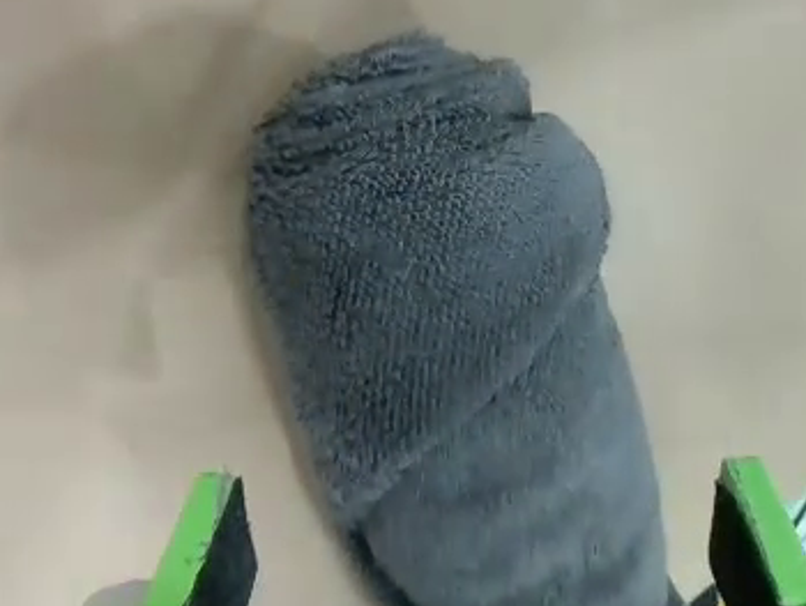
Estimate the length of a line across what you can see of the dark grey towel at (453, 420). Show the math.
True size ≈ 7.3 cm
Opposite edges: (310, 448), (633, 385)
Size in the image = √((633 - 310)² + (448 - 385)²) = 329 px
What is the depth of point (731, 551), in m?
0.127
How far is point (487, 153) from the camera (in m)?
0.150
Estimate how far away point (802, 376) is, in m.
0.339
